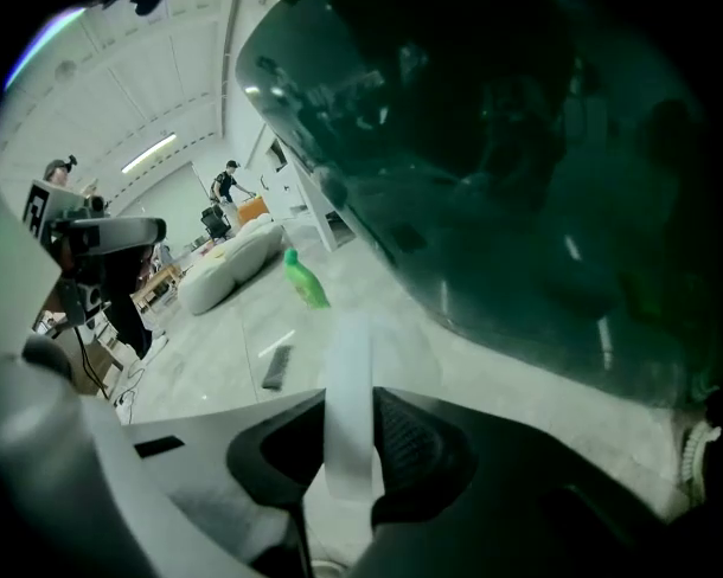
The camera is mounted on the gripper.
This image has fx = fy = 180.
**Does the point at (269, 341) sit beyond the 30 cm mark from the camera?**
yes

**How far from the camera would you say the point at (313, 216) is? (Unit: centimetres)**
84.4

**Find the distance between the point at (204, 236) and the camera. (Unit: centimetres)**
345.5

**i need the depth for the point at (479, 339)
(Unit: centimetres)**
29.6

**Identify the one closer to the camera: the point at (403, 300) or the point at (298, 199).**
point at (403, 300)

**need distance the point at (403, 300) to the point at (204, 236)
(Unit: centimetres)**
514.0

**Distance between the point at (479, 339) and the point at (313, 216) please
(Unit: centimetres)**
85.3

